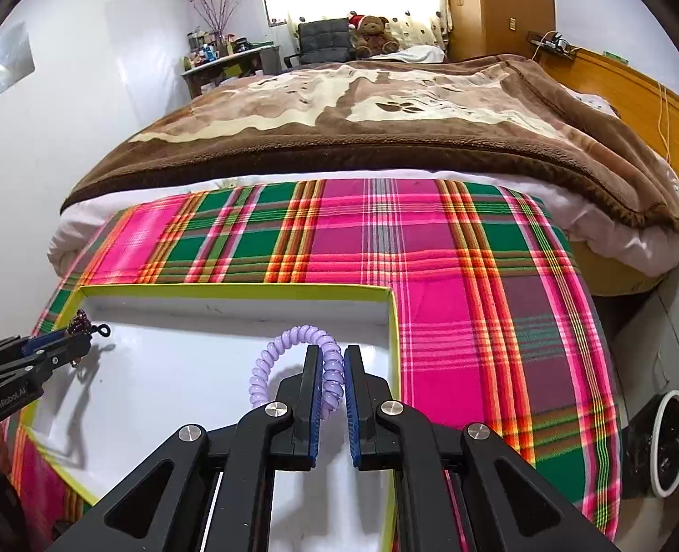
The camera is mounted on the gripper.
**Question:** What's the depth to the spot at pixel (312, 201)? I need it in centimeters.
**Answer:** 25.6 centimeters.

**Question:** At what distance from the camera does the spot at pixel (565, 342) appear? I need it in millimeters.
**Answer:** 136 millimeters.

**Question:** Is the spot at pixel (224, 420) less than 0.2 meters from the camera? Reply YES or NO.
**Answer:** YES.

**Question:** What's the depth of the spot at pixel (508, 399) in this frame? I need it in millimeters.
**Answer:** 123 millimeters.

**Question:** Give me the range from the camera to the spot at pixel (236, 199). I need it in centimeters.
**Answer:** 27.6 centimeters.

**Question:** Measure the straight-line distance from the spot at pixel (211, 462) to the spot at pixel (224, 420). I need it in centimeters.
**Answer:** 8.9 centimeters.

